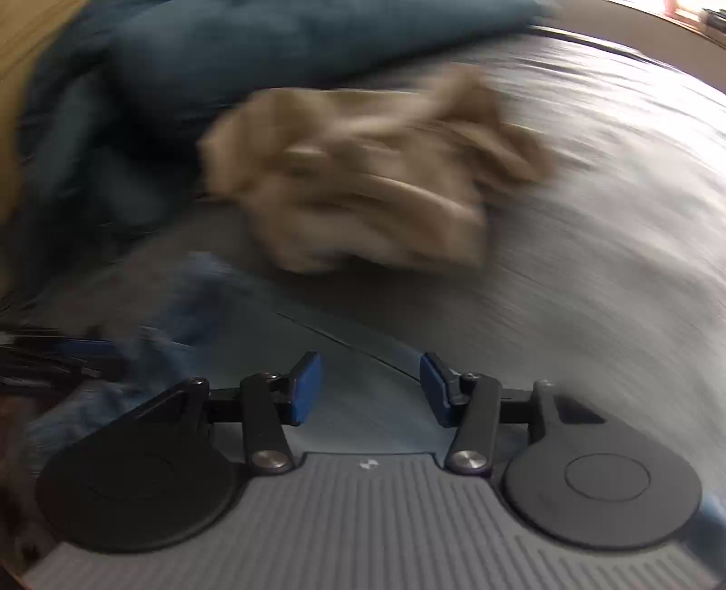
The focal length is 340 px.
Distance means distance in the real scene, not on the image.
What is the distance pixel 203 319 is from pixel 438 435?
246 millimetres

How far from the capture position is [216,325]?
0.998 feet

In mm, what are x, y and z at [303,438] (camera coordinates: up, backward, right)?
(-98, -220, -46)

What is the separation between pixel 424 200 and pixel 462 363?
4.58 inches

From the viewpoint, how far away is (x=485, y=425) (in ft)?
0.234

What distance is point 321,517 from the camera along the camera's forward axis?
4.5 cm

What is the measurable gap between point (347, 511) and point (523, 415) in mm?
58

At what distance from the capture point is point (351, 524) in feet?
0.143

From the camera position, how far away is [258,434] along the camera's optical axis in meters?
0.068

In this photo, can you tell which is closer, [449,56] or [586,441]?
[586,441]

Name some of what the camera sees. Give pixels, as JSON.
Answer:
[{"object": "beige garment", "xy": [372, 181]}]

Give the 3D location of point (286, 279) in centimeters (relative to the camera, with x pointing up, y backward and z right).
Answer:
(1.9, -32.0, -8.0)

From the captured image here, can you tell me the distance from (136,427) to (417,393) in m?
0.194

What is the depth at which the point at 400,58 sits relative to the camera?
0.553 meters

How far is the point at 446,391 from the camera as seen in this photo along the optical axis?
0.099 metres

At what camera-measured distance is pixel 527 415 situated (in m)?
0.081

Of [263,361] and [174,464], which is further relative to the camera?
[263,361]

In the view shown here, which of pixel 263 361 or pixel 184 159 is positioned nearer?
pixel 263 361
